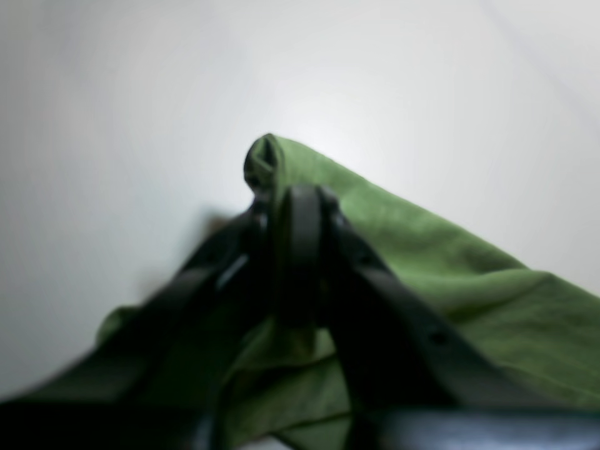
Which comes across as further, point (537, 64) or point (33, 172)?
point (537, 64)

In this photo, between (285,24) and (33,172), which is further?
(285,24)

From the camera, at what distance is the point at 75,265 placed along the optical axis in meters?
0.160

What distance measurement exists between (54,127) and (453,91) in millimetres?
273

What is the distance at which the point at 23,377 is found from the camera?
14.1cm

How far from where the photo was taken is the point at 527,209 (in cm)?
25.2

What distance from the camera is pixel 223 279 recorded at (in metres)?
0.082

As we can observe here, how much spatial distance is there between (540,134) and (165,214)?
293mm

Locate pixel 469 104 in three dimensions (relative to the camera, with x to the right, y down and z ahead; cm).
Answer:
(13.2, -9.4, 27.1)

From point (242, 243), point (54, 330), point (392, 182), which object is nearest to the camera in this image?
point (242, 243)

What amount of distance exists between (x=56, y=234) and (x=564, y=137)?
14.58 inches

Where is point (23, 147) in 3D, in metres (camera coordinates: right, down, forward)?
(-0.144, -0.040, 0.170)

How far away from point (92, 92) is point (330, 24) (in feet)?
0.570

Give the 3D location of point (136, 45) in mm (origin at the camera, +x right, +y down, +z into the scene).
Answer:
(-101, -111, 206)

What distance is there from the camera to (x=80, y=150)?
178 millimetres

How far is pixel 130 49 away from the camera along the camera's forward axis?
204 millimetres

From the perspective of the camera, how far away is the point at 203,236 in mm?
182

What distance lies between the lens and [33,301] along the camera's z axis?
151 mm

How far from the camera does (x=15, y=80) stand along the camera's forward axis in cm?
17.9

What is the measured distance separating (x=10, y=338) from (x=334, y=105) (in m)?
0.221

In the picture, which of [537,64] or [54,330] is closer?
[54,330]

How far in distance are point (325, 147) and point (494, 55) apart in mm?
193

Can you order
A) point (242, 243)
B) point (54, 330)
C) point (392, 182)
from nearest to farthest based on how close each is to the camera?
point (242, 243), point (54, 330), point (392, 182)
